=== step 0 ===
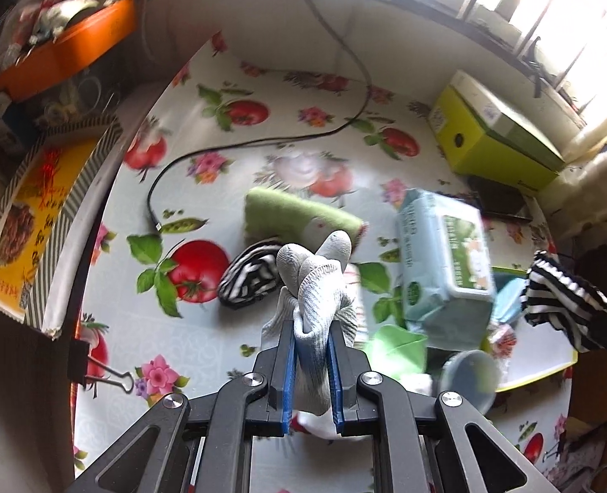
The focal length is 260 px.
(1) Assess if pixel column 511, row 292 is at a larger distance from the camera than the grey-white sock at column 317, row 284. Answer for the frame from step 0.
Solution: Yes.
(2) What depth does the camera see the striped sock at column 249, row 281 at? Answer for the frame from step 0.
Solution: 0.224m.
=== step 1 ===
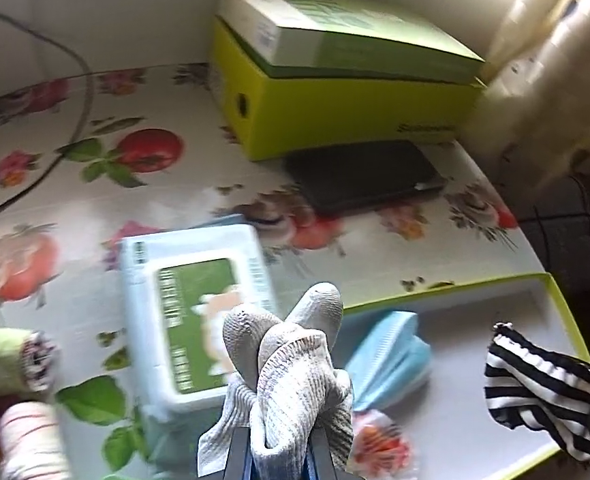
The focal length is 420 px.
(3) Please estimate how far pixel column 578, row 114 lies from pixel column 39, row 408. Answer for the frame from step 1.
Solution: 0.648m.
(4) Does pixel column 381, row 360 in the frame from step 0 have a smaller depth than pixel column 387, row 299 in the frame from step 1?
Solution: Yes.
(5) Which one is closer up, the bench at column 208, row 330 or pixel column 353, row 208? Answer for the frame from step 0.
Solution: The bench at column 208, row 330.
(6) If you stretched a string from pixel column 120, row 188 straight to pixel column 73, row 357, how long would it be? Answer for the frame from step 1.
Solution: 0.162m.
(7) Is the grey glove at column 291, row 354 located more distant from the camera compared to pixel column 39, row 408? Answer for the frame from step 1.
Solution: No.
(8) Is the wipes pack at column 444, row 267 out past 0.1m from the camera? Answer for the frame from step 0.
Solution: Yes.
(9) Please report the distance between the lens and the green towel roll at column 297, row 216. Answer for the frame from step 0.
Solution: 0.228m.
